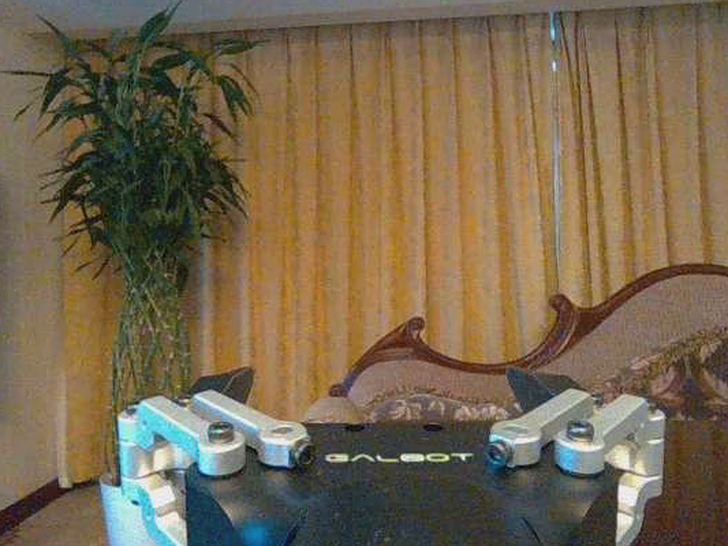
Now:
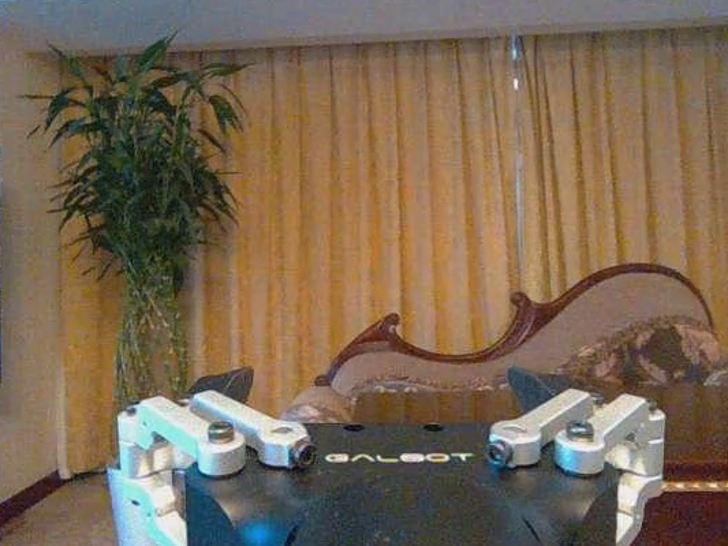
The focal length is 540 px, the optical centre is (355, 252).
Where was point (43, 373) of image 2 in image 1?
[41, 376]
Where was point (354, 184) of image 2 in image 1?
[375, 176]
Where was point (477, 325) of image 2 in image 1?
[511, 331]
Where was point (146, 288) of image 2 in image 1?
[146, 286]
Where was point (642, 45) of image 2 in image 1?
[697, 21]
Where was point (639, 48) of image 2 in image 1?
[694, 24]
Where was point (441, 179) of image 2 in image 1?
[471, 170]
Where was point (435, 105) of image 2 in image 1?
[464, 89]
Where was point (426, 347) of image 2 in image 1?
[454, 355]
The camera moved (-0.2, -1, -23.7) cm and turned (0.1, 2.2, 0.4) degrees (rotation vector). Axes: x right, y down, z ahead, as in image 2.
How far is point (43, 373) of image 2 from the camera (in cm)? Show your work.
Match in image 1: (41, 376)
Lens distortion: small
Corrected for the turn = (41, 376) rotated by (-0.1, -2.2, -0.4) degrees = (13, 382)
Disparity in x = 13 - 43 = -30 px
Pixels from centre = 13 - 355 = -342 px
Depth = (focal length * move right - pixels from centre * move ahead) / disparity = (540 * (-0.2) - (-342) * (-23.7)) / (-30) = (-108 - 8105.4) / (-30) = -8213.4 / (-30) = 273.8 cm
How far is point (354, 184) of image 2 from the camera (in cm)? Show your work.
Match in image 1: (375, 176)
Lens distortion: small
Corrected for the turn = (375, 176) rotated by (-0.1, -2.2, -0.4) degrees = (354, 177)
Disparity in y = 177 - 184 = -7 px, too small to triangulate
Depth ~ 292.5 cm
